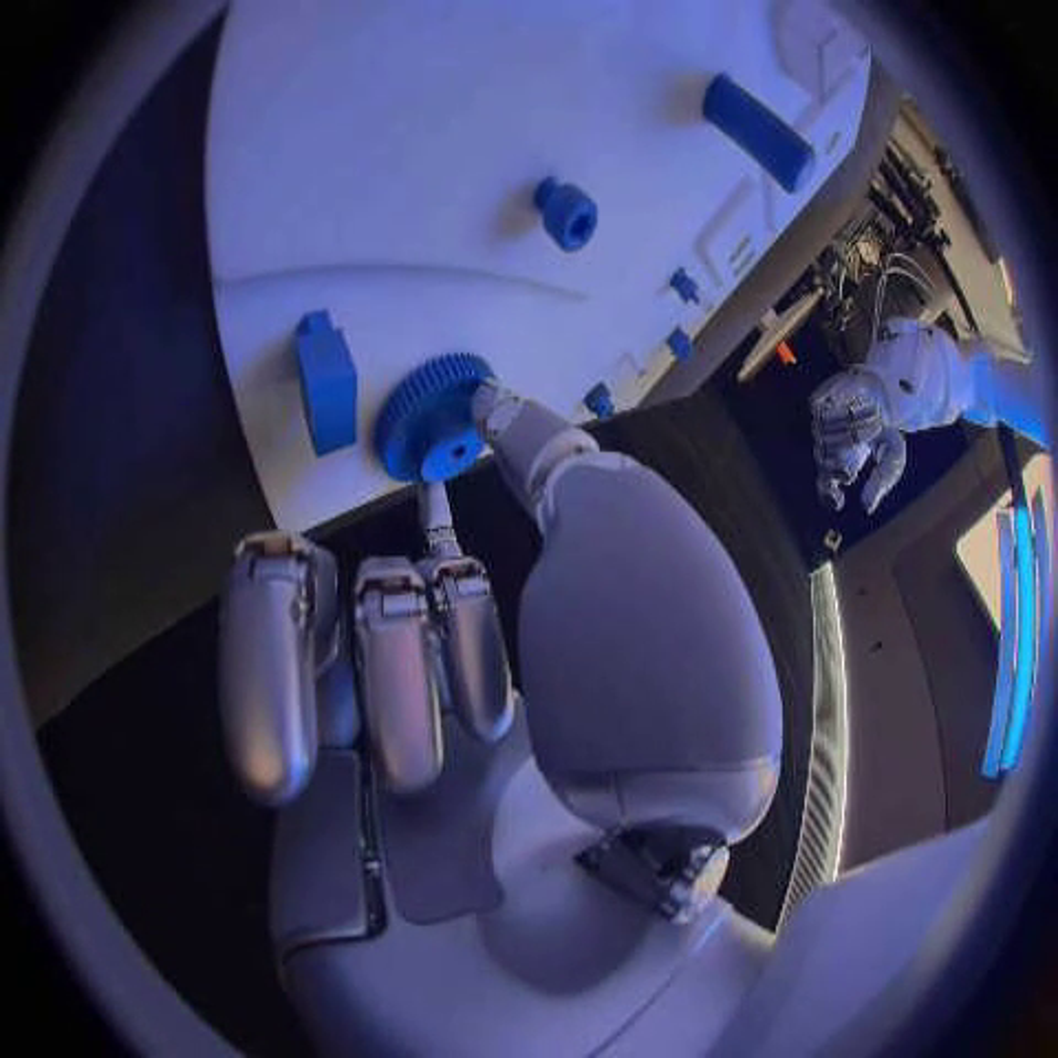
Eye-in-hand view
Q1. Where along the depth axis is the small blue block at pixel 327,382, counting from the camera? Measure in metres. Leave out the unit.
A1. 0.054

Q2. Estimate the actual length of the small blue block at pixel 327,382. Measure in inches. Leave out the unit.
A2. 1.2

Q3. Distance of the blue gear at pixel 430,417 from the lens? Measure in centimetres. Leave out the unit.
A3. 11.1

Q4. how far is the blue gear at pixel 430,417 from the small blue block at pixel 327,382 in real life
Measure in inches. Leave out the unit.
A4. 2.3

